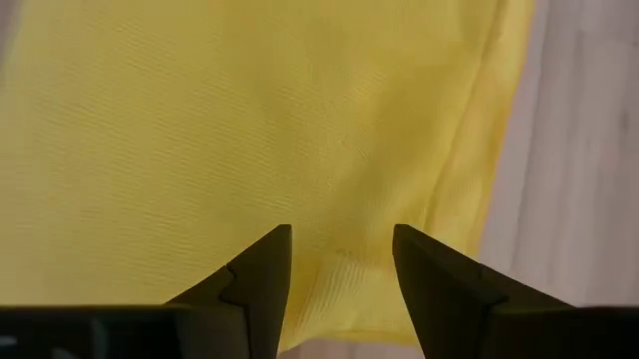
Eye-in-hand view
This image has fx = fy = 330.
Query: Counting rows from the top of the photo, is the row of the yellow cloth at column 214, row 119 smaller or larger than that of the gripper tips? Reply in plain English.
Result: The row number is smaller for the yellow cloth at column 214, row 119.
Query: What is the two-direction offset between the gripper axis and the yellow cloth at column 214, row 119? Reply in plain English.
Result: Go 5.5 cm left and 3.2 cm up.
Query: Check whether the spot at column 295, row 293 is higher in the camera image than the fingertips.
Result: No.
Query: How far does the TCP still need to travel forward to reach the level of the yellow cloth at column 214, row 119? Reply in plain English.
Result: The yellow cloth at column 214, row 119 is 4.3 cm ahead.
